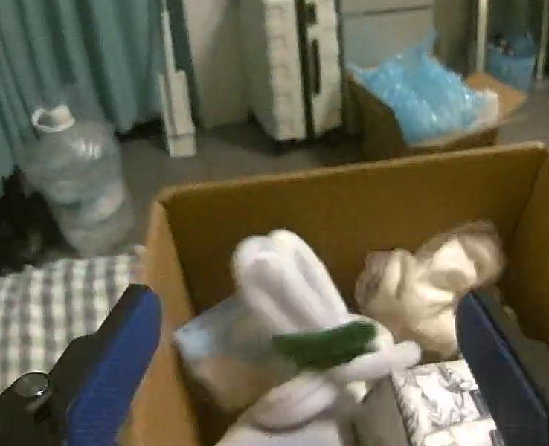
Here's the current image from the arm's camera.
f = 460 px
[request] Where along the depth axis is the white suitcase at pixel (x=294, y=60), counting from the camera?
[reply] 149 cm
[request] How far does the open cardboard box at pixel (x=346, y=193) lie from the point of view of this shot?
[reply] 22 cm
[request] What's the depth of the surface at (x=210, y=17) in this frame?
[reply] 170 cm
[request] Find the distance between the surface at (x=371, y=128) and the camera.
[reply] 151 cm
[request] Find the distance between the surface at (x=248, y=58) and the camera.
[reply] 168 cm
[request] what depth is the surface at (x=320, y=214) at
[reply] 22 cm
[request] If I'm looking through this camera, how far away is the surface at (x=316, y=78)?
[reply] 155 cm
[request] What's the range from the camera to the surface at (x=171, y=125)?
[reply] 178 cm
